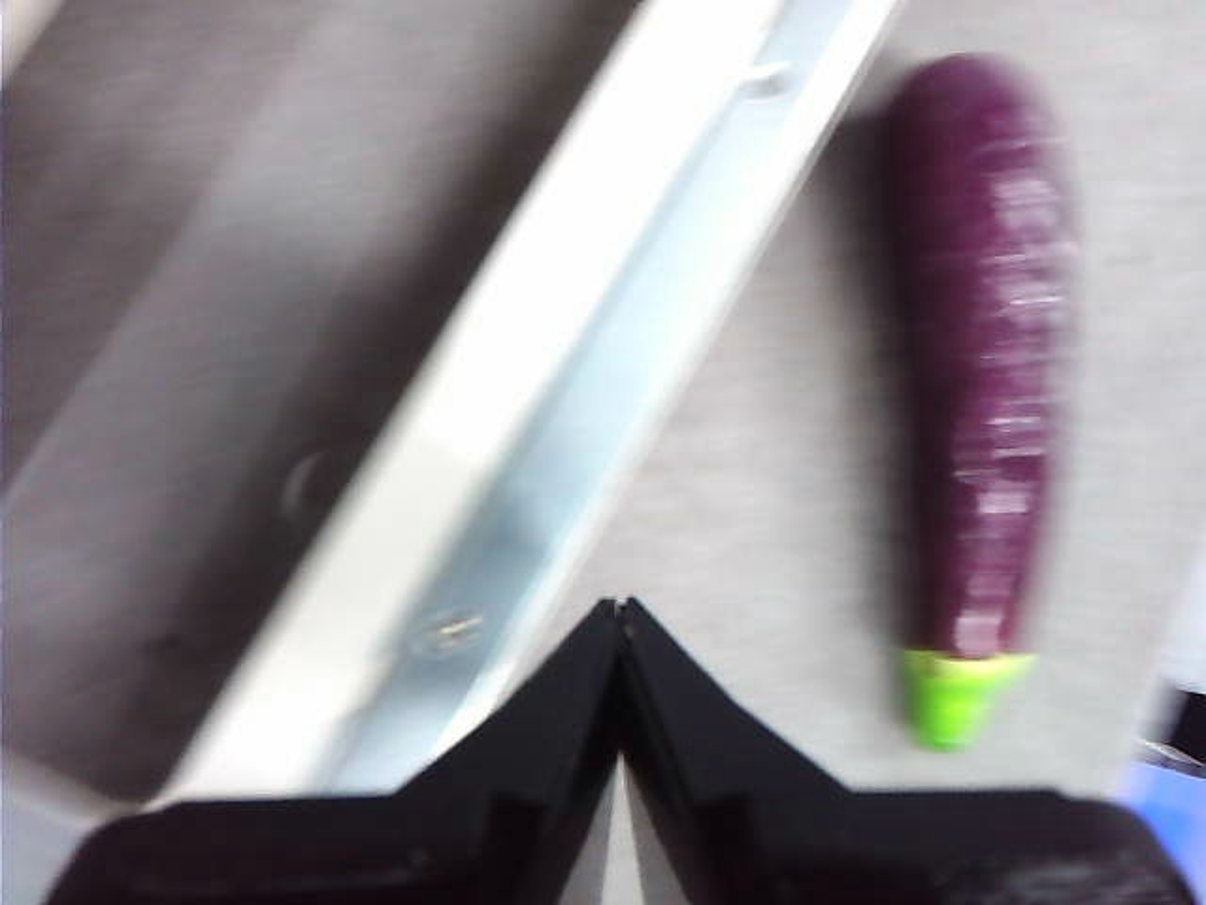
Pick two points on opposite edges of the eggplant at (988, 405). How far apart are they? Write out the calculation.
True size ≈ 15.4 cm
Edges: (976, 54), (998, 688)
Size in the image = √((998 − 976)² + (688 − 54)²) = 634 px
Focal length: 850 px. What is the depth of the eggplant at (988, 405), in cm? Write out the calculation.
Distance = focal length × true size ÷ size in the image = 850 × 15.4 ÷ 634 = 20.6 cm
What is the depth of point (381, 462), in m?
0.157
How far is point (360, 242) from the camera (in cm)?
19.7
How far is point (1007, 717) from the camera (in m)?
0.240
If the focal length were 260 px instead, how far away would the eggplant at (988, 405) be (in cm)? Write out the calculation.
Distance = focal length × true size ÷ size in the image = 260 × 15.4 ÷ 634 = 6.3 cm
